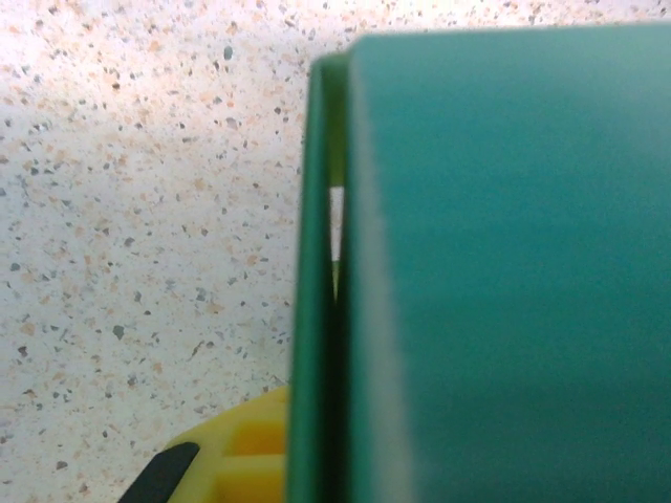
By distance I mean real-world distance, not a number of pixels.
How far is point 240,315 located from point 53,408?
6.0 cm

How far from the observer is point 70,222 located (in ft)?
0.433

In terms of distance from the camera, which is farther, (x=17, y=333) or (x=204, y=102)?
(x=204, y=102)

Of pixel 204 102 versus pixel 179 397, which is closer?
pixel 179 397

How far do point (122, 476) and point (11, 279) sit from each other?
2.75 inches

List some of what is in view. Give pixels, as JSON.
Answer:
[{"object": "doubled green wall", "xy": [326, 315]}]

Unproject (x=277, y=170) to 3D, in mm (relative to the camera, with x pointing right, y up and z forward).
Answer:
(-20, 28, 143)

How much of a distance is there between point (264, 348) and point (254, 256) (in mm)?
30

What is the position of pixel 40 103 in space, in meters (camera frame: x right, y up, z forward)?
(-0.102, 0.051, 0.139)

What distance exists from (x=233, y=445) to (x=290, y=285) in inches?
2.94

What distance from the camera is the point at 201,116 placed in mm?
144

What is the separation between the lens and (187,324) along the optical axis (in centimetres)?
12.9

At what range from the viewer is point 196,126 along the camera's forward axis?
0.470 ft

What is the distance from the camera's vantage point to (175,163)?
5.50 inches

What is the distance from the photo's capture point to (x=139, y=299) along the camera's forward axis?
12.9 cm

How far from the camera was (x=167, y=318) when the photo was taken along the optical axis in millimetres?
129

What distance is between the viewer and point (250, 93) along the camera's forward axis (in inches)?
5.83

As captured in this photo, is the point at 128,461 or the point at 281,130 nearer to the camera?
the point at 128,461
